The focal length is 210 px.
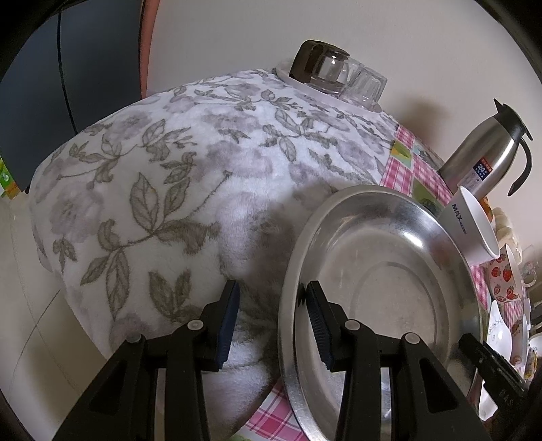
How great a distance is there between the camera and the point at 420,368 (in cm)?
4.9

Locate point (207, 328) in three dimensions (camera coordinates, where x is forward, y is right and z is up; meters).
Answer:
(0.071, -0.024, -0.036)

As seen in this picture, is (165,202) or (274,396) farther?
(165,202)

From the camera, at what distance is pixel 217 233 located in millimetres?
140

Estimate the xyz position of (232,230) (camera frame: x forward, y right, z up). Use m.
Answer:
(0.144, -0.026, 0.002)

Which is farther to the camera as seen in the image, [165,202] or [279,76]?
[279,76]

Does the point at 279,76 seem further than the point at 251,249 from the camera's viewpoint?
Yes

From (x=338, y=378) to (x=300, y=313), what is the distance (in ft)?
0.164

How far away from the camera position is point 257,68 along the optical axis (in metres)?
0.560

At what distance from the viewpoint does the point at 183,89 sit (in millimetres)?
246

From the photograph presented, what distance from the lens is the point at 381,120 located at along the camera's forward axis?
0.376 m

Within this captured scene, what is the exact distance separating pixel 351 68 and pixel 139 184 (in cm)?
44.8

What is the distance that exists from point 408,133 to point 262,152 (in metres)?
0.439

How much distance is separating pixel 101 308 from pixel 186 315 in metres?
0.060

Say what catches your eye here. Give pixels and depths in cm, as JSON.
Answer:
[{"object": "floral towel", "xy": [169, 169], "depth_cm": 15.9}, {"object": "round steel plate", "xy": [389, 271], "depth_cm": 15.5}]

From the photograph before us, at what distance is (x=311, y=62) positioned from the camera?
0.309 meters

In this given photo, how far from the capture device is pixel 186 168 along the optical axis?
163 mm

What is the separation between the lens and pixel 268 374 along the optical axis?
101 mm
